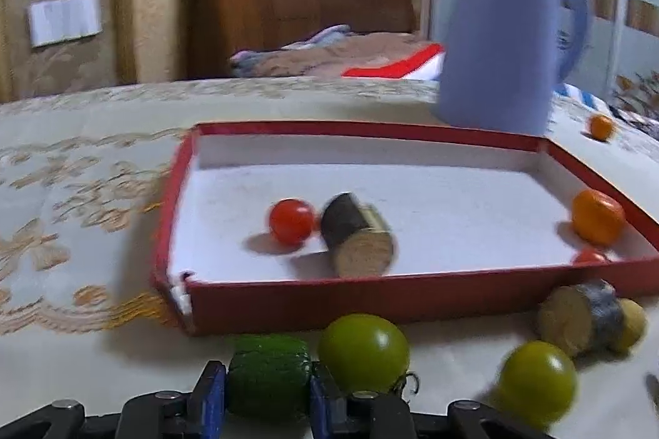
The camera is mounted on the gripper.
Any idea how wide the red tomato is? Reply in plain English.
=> My estimate is 1.1 inches.
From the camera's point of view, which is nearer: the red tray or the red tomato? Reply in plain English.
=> The red tray, I think.
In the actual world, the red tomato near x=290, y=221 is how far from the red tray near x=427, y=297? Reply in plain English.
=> I get 3.5 inches.
